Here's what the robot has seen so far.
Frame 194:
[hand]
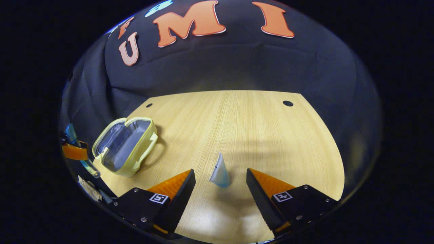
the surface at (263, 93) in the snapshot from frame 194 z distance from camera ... 52.8 centimeters.
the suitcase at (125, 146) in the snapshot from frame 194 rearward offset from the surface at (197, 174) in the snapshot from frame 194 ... 9.6 centimeters.
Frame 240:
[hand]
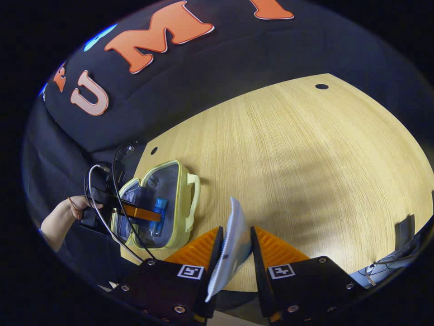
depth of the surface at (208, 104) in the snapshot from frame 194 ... 51.8 centimeters.
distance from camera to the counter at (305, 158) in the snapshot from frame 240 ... 30.1 centimeters.
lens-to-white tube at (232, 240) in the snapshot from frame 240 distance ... 10.5 centimeters.
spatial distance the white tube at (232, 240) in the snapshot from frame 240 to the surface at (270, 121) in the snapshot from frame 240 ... 42.1 centimeters.
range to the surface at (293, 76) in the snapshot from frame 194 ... 41.1 centimeters.
